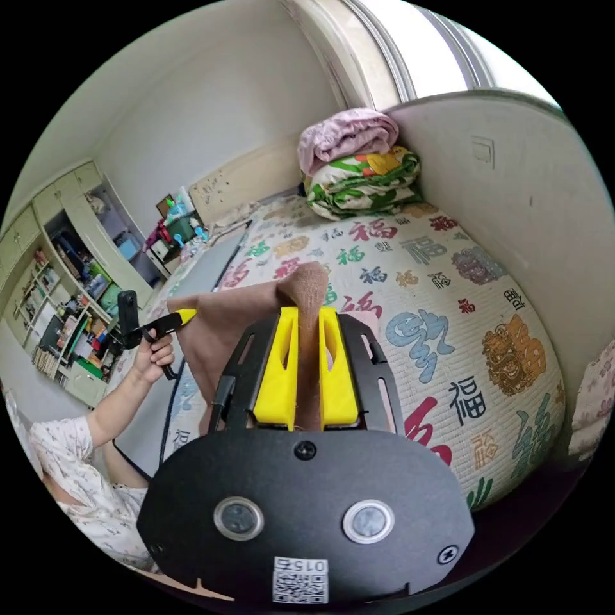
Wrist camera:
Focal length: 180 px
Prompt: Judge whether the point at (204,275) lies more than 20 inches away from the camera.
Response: Yep.

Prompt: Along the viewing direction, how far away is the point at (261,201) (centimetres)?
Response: 193 centimetres.

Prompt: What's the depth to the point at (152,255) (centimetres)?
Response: 202 centimetres.

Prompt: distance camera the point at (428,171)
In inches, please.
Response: 26 inches.

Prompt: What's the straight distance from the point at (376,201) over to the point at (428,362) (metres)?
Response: 0.90 metres.

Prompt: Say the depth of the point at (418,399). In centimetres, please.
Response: 32 centimetres.

